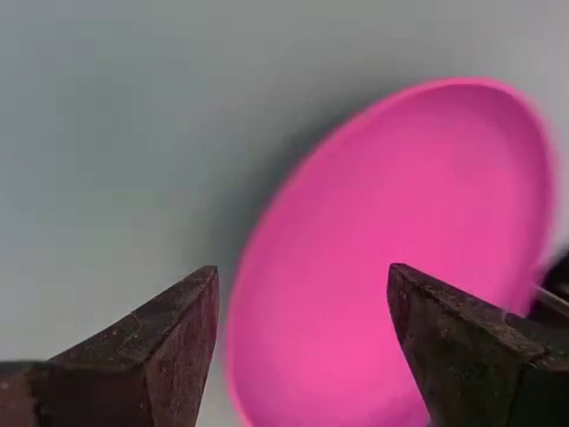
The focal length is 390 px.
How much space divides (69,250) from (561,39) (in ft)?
0.952

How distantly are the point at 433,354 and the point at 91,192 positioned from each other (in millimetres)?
115

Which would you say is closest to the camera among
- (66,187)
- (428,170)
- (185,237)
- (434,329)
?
(434,329)

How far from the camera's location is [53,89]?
0.374 feet

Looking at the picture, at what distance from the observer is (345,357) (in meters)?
0.213

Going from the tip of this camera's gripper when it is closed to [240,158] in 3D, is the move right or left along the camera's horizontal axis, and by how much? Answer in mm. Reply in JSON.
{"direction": "left", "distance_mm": 23}

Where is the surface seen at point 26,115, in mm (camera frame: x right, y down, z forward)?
(-78, -30, 113)

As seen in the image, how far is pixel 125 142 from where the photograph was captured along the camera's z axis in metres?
0.130

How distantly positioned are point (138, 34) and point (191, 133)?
0.119 feet

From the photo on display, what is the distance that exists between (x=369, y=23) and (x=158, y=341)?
154 mm

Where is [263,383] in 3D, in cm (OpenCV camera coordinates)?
(-1.0, 8.1, 18.2)

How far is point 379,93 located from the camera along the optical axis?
18.0 cm

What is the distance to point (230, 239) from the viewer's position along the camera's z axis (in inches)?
6.51

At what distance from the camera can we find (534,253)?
0.238 m

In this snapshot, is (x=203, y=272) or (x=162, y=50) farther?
(x=162, y=50)

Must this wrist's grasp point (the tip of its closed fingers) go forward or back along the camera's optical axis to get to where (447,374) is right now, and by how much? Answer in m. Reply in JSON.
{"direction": "back", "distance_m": 0.032}

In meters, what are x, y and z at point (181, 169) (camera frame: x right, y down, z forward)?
(-0.039, -0.017, 0.144)

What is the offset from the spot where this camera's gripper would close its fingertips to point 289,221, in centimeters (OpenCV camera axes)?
(-0.3, -1.7, 5.6)

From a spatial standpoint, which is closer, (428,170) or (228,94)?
(228,94)

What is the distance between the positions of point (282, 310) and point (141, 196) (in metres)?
0.083

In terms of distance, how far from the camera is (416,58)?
184 millimetres

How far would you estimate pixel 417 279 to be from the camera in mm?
94

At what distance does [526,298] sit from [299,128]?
19.2 centimetres

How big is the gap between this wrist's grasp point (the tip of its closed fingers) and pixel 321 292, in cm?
8.3

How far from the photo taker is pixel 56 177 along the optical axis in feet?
0.402

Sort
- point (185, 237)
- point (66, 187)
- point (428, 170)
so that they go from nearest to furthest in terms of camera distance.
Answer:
point (66, 187) < point (185, 237) < point (428, 170)

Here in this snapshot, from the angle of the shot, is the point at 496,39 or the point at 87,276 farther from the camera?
the point at 496,39
